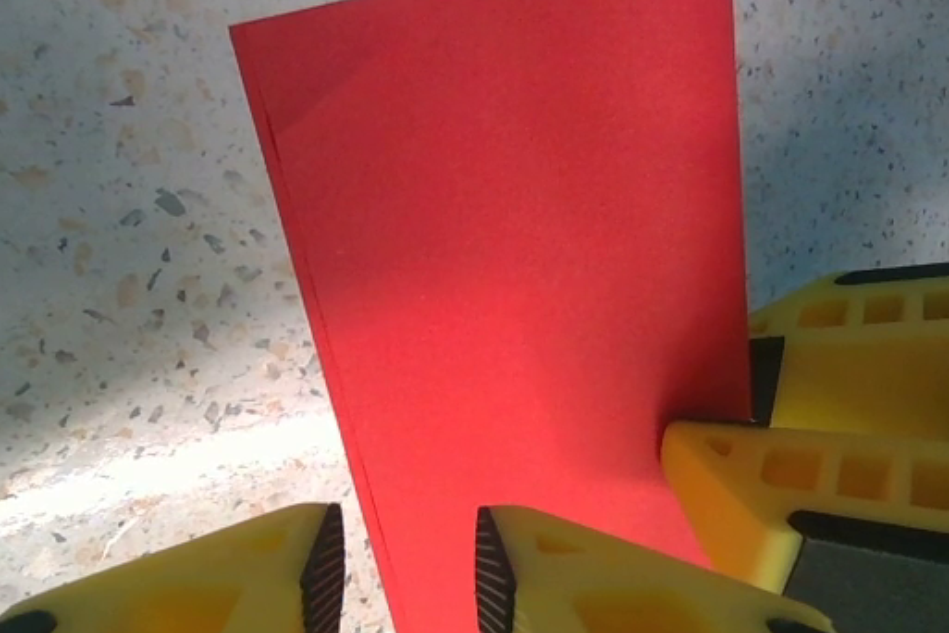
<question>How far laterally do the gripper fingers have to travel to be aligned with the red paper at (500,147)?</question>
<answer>right: 0.016m</answer>
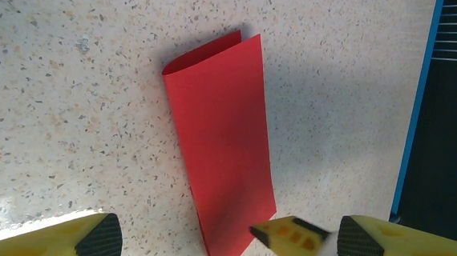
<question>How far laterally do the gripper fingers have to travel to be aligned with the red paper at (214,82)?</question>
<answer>left: 0.012m</answer>
